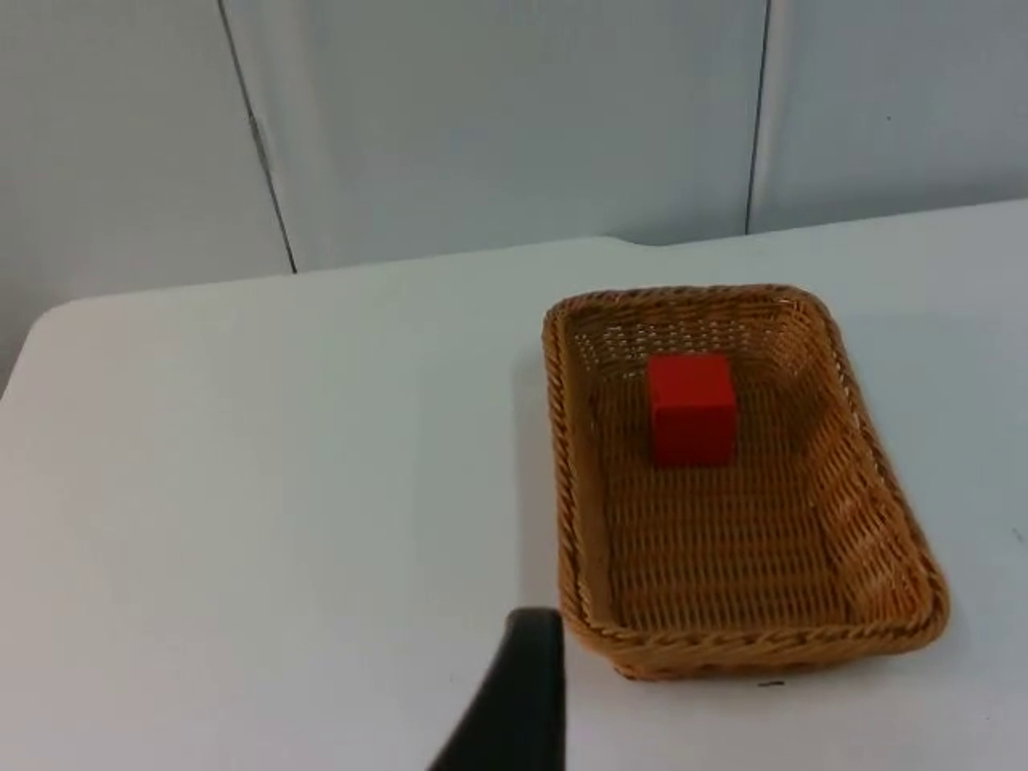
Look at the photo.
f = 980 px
When packing a bag, which of the basket near (x=776, y=561) or the red cube near (x=694, y=410) is the less bulky item to fit in?
the red cube
If this photo were flipped top to bottom, which half would the basket near (x=776, y=561) appear in, left or right?
right
If a slot were just wide enough for the basket near (x=776, y=561) to pass through, could the red cube near (x=694, y=410) pass through it too?
yes
